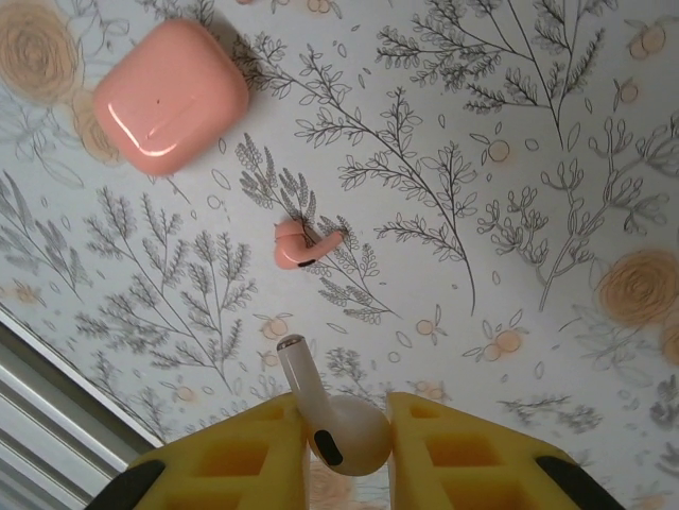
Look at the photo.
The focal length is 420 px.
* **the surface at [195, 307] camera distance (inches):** 8.3
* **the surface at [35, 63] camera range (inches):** 6.9
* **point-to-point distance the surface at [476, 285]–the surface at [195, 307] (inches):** 5.5
